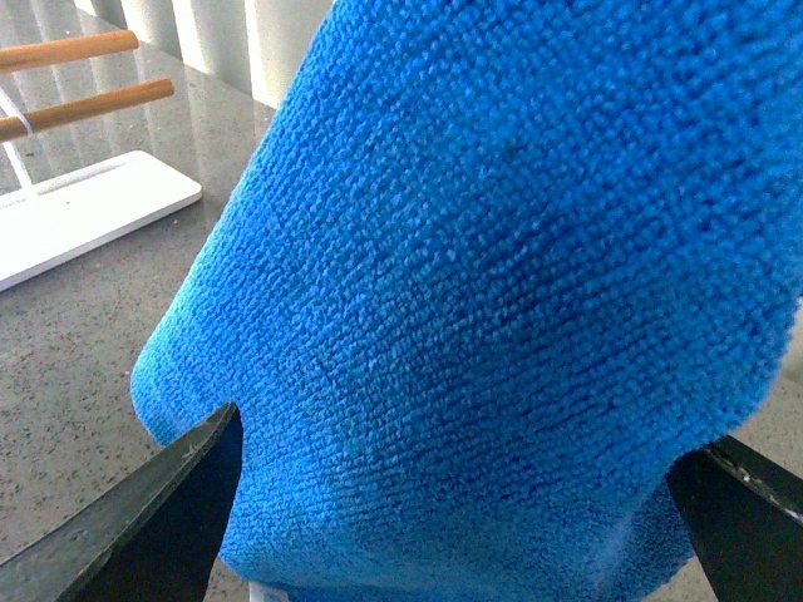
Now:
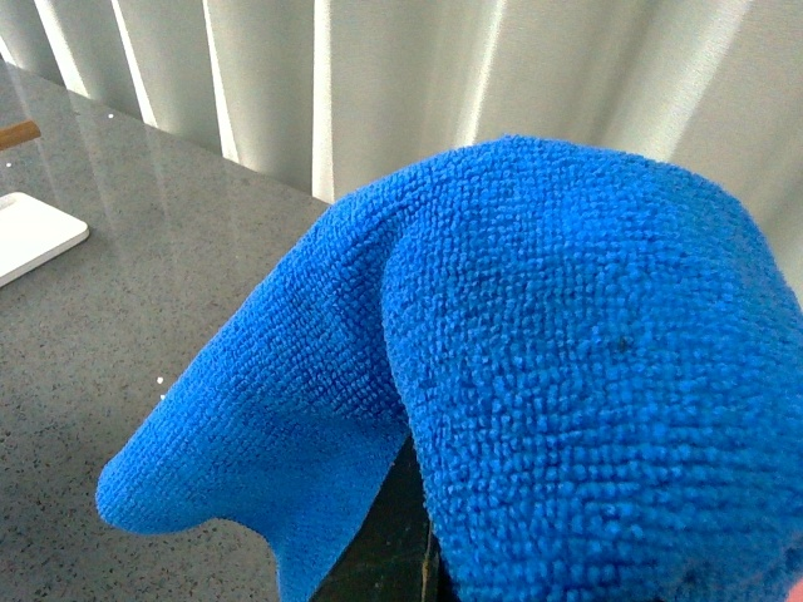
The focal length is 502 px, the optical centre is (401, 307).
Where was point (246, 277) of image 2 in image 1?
hidden
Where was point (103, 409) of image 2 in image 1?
hidden
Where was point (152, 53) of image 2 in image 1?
[275, 28]
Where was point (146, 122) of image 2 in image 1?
[256, 97]
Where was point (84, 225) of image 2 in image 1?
[199, 186]
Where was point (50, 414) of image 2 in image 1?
hidden
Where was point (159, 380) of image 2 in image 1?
hidden
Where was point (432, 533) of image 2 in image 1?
on the gripper
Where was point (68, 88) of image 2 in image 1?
[185, 62]
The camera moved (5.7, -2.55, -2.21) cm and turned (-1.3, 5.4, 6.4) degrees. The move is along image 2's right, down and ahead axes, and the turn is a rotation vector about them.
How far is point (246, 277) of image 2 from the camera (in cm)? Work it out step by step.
In image 1: hidden, so can't triangulate
Depth ~ 49.4 cm
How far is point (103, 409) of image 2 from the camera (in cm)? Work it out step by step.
In image 1: hidden, so can't triangulate
Depth ~ 36.9 cm
